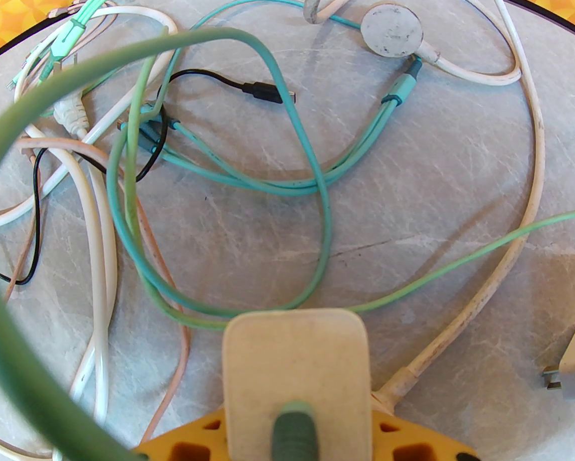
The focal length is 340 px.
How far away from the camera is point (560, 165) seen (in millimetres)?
163

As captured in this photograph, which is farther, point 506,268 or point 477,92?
point 477,92

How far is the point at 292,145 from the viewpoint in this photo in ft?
0.55

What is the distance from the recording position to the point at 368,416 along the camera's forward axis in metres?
0.06

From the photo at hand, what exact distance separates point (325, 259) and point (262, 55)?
4.83 inches

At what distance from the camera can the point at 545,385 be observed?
0.440 feet

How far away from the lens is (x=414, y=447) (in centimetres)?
6.0

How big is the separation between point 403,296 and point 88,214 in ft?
0.51

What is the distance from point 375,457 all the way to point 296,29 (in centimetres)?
22.0

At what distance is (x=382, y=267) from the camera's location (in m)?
0.15

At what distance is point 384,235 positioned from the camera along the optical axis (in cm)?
15.6

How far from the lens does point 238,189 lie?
16.3 cm

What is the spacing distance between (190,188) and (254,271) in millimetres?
54

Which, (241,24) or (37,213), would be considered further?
(241,24)

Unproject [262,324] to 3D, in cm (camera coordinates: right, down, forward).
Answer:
(-0.5, 1.9, 6.7)

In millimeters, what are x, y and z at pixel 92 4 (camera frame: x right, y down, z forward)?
(-111, -132, 129)

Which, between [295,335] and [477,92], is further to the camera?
[477,92]
